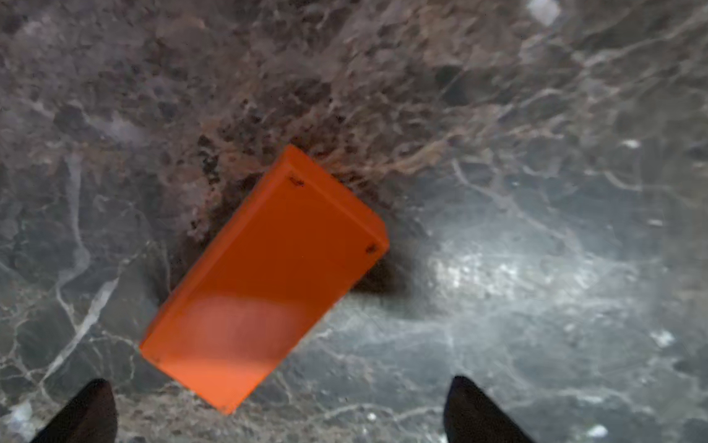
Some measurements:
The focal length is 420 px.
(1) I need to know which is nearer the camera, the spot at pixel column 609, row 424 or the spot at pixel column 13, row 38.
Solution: The spot at pixel column 13, row 38.
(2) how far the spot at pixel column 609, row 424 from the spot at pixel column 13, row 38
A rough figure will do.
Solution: 7 inches.
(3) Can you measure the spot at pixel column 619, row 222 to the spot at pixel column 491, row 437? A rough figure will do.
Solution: 2 inches.
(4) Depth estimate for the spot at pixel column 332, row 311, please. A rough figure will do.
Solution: 5 inches.
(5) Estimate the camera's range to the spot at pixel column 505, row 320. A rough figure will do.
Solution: 5 inches.
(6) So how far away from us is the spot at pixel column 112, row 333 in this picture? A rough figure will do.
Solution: 5 inches.
